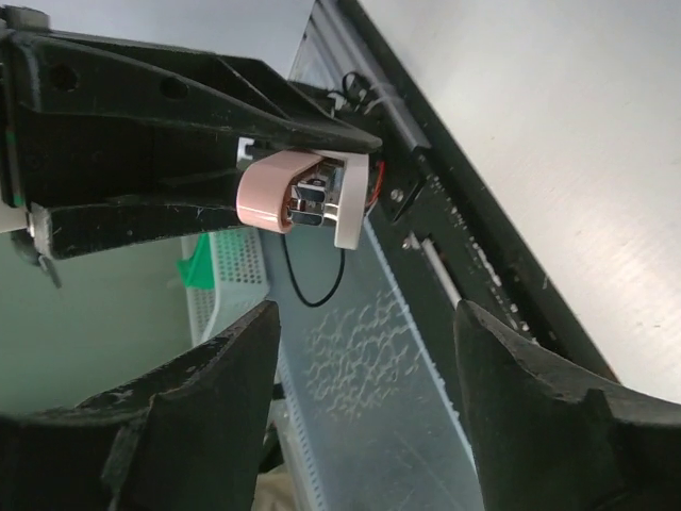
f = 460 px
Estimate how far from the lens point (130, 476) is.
About 0.057 meters

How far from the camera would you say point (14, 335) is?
About 1.452 meters

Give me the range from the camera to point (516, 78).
About 0.366 meters

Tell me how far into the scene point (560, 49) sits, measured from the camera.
About 0.329 meters

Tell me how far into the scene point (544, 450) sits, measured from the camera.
About 0.068 meters

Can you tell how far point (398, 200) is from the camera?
About 0.497 meters

